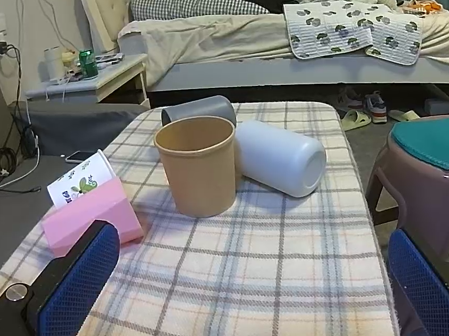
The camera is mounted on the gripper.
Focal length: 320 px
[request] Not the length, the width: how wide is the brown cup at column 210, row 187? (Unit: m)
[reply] 0.074 m
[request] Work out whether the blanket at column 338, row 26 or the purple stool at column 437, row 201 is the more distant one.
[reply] the blanket
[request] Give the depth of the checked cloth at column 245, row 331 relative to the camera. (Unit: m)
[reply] 0.214 m
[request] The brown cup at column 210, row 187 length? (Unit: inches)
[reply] 4.6 in
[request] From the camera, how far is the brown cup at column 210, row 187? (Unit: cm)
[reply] 32.9 cm
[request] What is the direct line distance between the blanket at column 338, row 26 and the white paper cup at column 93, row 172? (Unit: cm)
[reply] 136.1 cm
